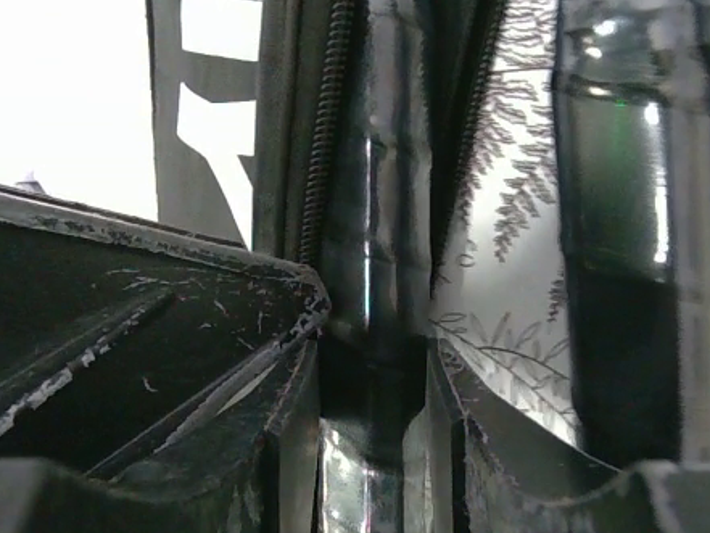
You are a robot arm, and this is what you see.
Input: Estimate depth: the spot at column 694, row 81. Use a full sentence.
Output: The range from the camera to the spot at column 694, row 81 is 8.3 cm.
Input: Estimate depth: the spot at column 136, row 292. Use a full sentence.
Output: The range from the camera to the spot at column 136, row 292 is 11.1 cm.
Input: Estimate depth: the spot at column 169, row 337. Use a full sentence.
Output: The range from the camera to the spot at column 169, row 337 is 11.6 cm.
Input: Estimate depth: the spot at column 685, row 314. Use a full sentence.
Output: The range from the camera to the spot at column 685, row 314 is 8.7 cm.
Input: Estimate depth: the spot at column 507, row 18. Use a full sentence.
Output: The range from the camera to the spot at column 507, row 18 is 13.2 cm.
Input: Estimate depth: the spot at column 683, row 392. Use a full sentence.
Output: The range from the camera to the spot at column 683, row 392 is 9.0 cm.
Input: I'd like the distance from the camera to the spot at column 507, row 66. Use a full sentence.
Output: Looking through the camera, the spot at column 507, row 66 is about 13.4 cm away.
